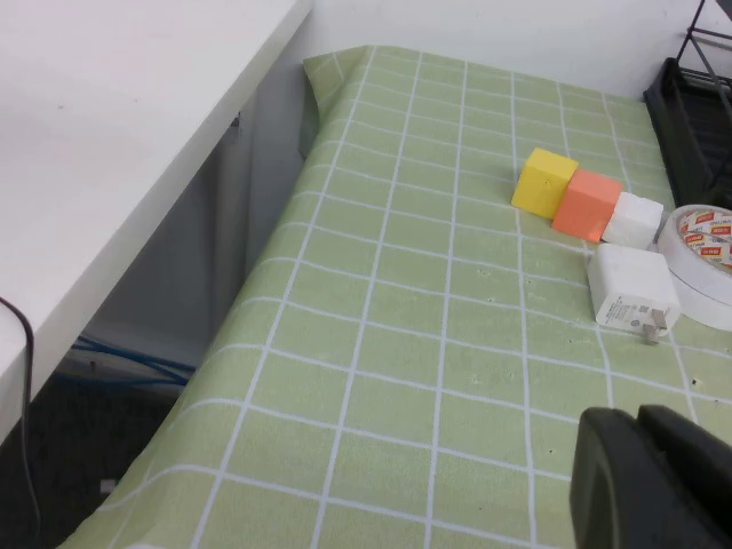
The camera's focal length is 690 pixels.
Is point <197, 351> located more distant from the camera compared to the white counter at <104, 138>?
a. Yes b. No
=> a.
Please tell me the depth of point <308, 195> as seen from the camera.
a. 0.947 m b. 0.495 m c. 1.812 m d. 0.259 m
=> b.
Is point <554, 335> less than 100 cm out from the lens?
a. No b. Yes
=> b.
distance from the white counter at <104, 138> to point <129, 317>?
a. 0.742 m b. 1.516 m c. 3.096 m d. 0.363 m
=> a.
